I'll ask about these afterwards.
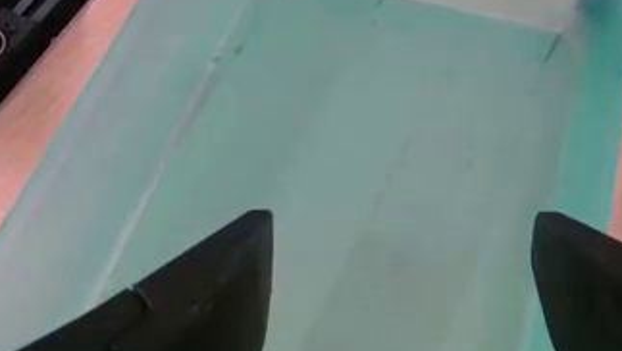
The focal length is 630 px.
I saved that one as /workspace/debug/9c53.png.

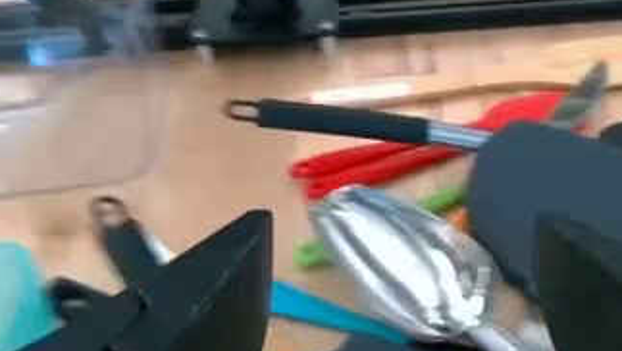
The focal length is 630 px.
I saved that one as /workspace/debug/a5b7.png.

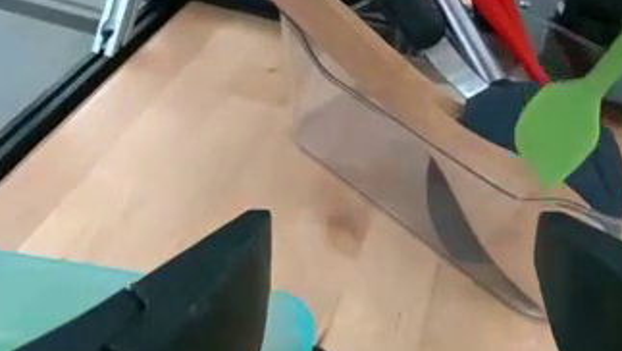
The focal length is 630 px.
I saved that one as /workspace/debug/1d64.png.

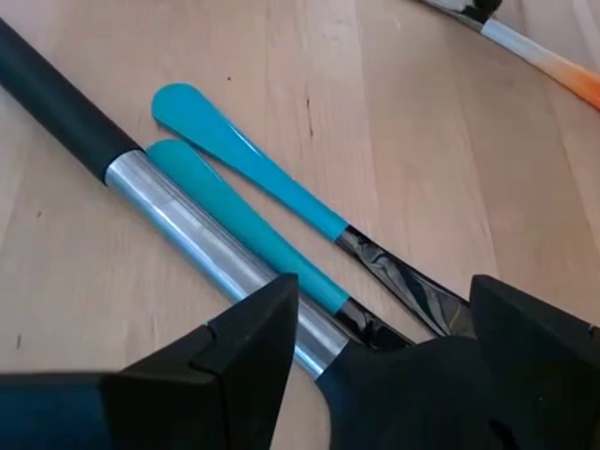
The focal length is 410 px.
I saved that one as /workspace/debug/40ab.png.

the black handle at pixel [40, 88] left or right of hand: Left
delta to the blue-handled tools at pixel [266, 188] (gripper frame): Left by 1.8 inches / up by 0.4 inches / forward by 2.4 inches
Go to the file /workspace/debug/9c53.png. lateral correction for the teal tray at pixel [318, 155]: Left by 1.0 inches
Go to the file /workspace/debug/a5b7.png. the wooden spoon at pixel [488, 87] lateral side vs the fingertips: Right
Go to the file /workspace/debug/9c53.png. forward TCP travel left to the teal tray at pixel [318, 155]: 6.6 inches
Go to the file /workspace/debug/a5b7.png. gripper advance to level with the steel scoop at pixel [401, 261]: 7.7 inches
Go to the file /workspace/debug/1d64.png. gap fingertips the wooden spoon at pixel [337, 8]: 10.7 inches
